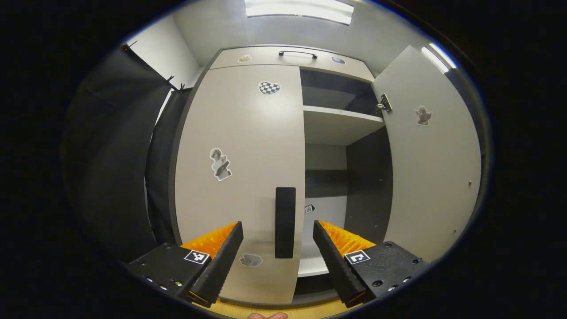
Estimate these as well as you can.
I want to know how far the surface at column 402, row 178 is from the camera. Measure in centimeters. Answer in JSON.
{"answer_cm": 24.4}

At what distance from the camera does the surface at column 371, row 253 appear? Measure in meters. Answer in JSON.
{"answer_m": 0.060}

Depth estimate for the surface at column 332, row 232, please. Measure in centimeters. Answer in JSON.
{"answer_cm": 11.0}

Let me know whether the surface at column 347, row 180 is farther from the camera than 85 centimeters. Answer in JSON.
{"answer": false}

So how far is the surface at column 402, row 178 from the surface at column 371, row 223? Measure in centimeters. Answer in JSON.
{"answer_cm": 21.1}

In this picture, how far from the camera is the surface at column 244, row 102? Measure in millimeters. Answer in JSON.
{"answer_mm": 256}

